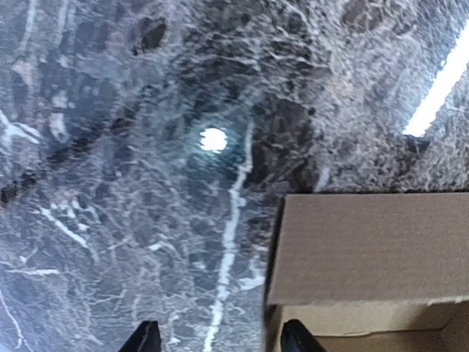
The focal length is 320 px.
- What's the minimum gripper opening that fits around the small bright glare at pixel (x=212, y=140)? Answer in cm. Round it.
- Best guess: 1 cm.
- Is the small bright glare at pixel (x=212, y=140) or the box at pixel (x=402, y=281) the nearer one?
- It looks like the box is nearer.
